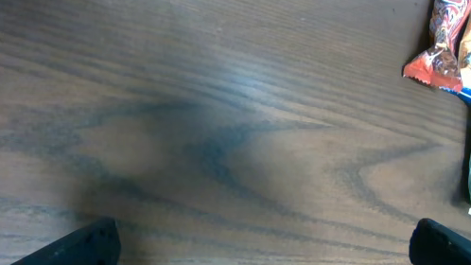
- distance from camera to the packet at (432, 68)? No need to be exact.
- 285 millimeters
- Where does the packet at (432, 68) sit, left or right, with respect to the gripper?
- right
